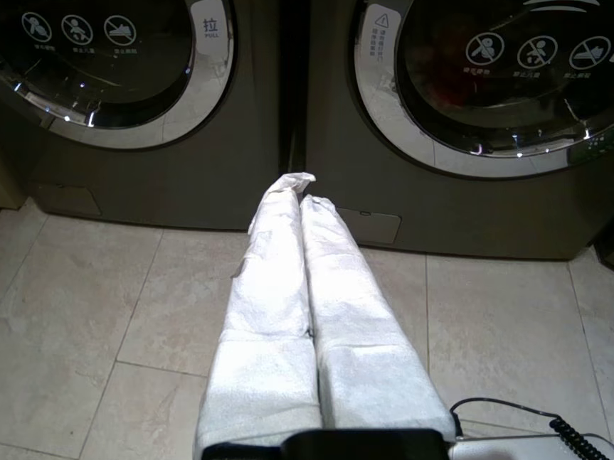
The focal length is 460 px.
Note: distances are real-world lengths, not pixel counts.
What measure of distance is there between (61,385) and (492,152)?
1.00 m

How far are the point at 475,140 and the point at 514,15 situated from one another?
0.785ft

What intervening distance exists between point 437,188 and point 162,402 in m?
0.73

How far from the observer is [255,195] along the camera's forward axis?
3.461 ft

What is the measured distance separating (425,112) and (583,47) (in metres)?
0.24

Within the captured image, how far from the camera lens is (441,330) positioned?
1070 mm

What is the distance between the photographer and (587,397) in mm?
1001

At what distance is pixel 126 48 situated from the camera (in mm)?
763

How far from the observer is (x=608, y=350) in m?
1.06

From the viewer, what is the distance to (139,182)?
1.05 metres

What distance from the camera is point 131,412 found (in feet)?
3.06

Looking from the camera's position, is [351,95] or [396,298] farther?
[396,298]

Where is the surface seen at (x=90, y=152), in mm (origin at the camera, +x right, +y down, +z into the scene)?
(-478, -170, 967)

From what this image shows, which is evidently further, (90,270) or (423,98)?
(90,270)

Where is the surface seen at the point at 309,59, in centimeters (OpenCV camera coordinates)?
(0.2, -28.1, 76.6)

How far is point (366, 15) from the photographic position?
2.239 ft

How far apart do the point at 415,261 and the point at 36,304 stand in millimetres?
932

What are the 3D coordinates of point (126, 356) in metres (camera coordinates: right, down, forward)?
(-0.408, 0.286, 0.999)

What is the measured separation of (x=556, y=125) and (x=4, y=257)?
127.5 cm

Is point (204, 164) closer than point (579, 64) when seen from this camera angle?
No

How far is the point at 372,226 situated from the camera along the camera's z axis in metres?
1.10
